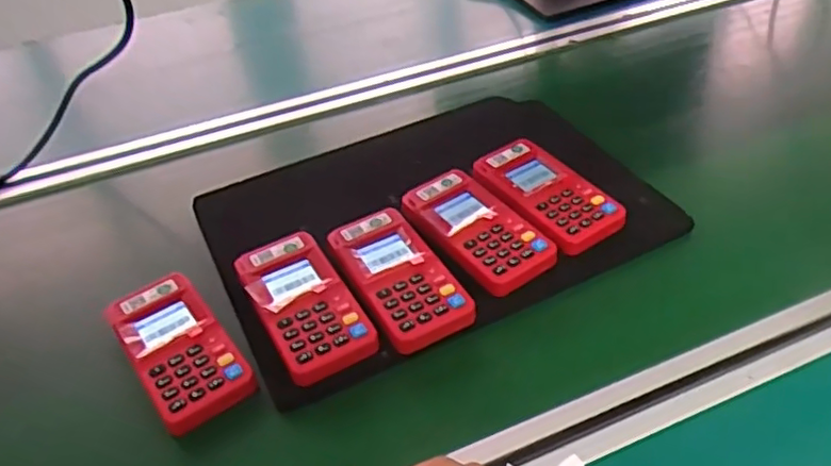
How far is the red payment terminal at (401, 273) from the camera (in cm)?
49.5
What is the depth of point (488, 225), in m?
0.513
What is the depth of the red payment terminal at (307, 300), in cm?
47.7
